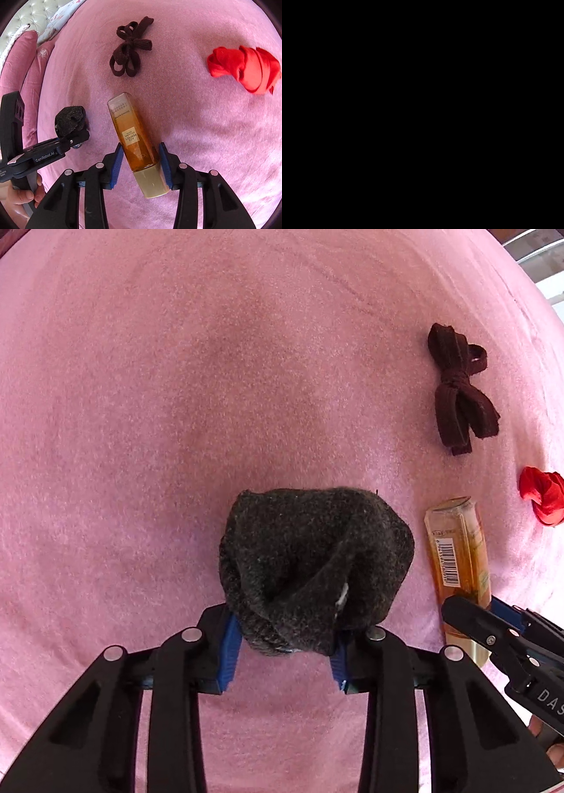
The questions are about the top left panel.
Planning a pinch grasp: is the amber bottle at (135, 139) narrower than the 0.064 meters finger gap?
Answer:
Yes.
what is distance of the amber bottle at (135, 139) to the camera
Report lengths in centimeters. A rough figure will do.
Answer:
10 centimeters.
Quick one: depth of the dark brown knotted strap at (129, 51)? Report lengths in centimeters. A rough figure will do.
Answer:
11 centimeters.
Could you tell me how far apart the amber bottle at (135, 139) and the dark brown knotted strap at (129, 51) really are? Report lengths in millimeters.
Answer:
103 millimeters.
